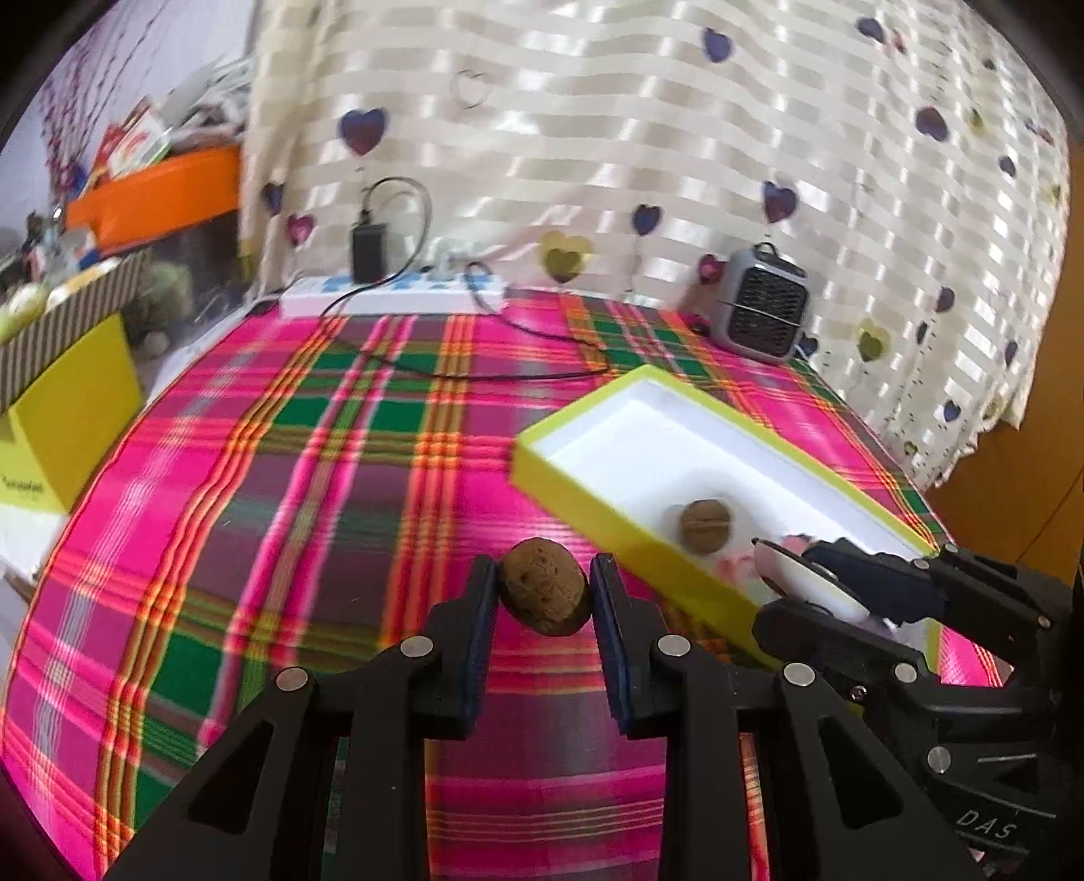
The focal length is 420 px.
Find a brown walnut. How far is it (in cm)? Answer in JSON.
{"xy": [543, 594], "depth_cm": 10.5}
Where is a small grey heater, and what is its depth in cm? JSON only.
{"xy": [763, 309], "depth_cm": 42.3}
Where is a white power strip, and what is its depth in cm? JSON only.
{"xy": [392, 295], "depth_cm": 40.1}
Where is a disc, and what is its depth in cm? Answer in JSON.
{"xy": [805, 580], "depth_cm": 9.9}
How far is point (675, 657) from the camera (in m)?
0.073
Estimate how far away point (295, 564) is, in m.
0.178
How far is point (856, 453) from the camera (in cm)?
34.4
